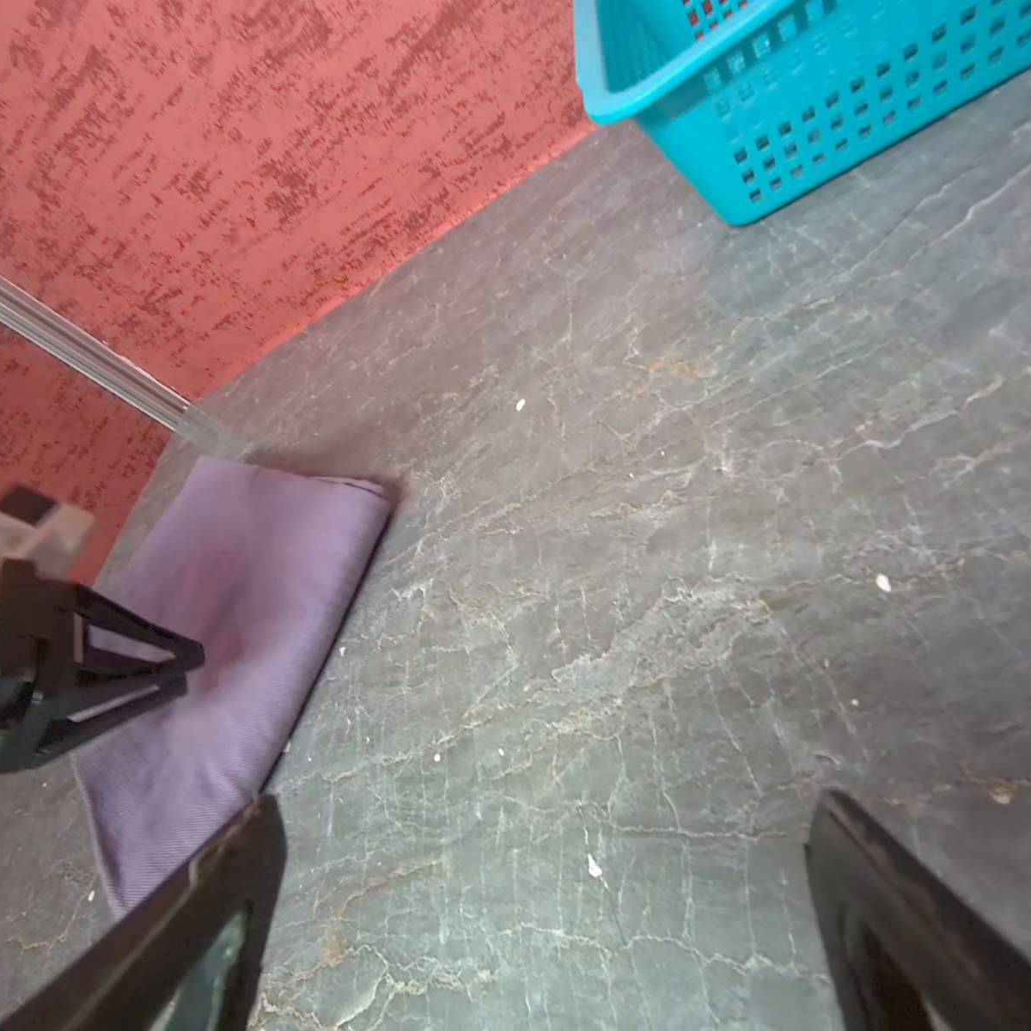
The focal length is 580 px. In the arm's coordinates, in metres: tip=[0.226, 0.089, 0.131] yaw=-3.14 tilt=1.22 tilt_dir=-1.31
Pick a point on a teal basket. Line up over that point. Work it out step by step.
Teal basket: pixel (767, 91)
Going straight down, the gripper lands at: (764, 904)
Gap right in the image ≈ 0.093 m
Gap up in the image ≈ 0.275 m
Image right, in the arm's axes = (cos(yaw), sin(yaw)) = (cos(-3.14), sin(-3.14)) = (-1.000, -0.002)
Image up, in the arm's axes = (-sin(yaw), cos(yaw)) = (0.002, -1.000)
Move = gap right × image right + gap up × image up = 0.093 × (-1.000, -0.002) + 0.275 × (0.002, -1.000) = (-0.092, -0.275) m
Target = tip + move = (0.226, 0.089) + (-0.092, -0.275) = (0.134, -0.186) m
Distance to move = √((-0.092)² + (-0.275)²) = 0.290 m
Lined up already (within 0.02 m)? 0.290 ≥ 0.02, so no
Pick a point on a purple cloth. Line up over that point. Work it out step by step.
Purple cloth: pixel (269, 567)
Going straight down, the gripper lands at: (764, 904)
Gap right in the image ≈ -0.315 m
Gap up in the image ≈ 0.219 m
Image right, in the arm's axes = (cos(yaw), sin(yaw)) = (cos(-3.14), sin(-3.14)) = (-1.000, -0.002)
Image up, in the arm's axes = (-sin(yaw), cos(yaw)) = (0.002, -1.000)
Move = gap right × image right + gap up × image up = -0.315 × (-1.000, -0.002) + 0.219 × (0.002, -1.000) = (0.315, -0.218) m
Target = tip + move = (0.226, 0.089) + (0.315, -0.218) = (0.541, -0.129) m
Distance to move = √(0.315² + (-0.218)²) = 0.383 m
Lined up already (within 0.02 m)? 0.383 ≥ 0.02, so no
